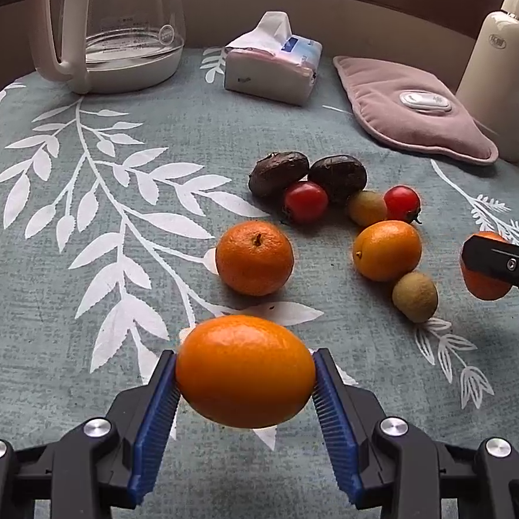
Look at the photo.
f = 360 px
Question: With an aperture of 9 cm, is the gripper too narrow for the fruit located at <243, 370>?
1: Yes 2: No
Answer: 2

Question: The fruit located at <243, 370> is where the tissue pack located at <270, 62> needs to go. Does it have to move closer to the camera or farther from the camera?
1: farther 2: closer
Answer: 2

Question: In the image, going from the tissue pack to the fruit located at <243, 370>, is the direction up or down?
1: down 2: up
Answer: 1

